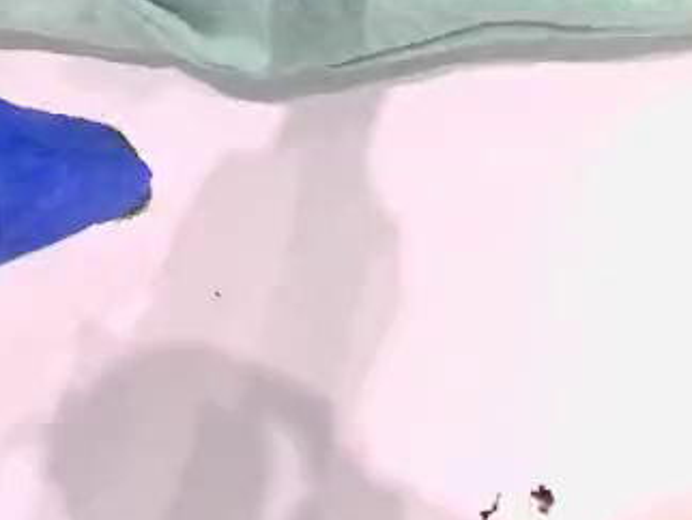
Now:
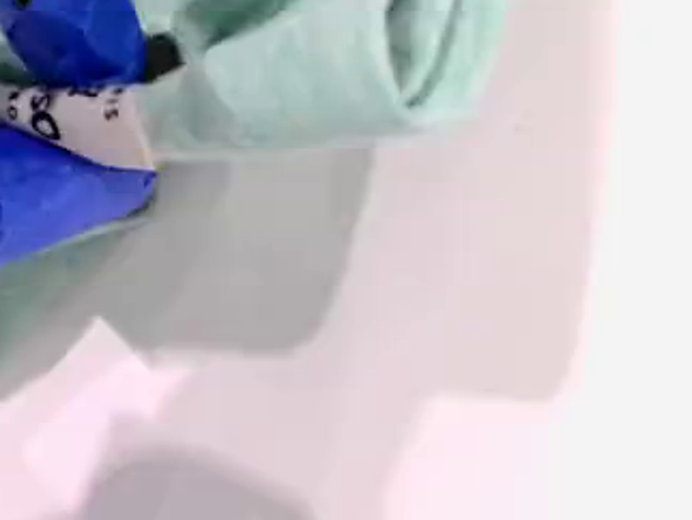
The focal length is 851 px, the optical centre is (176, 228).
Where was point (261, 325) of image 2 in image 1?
[362, 61]
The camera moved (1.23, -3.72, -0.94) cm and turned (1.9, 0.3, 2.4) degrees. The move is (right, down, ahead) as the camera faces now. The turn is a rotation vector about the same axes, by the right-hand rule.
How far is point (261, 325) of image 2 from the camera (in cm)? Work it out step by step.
Same point in image 1: (362, 61)
Lens distortion: small
Corrected for the turn = (362, 61) rotated by (-1.9, -0.3, -2.4) degrees = (350, 83)
Disparity in y = 83 − 325 = -242 px
Pixels from centre = 83 − 228 = -145 px
Depth = (focal length × move down − pixels from centre × move ahead) / disparity = (851 × (-3.72) − (-145) × (-0.94)) / (-242) = (-3165.72 − 136.3) / (-242) = -3302.02 / (-242) = 13.6 cm
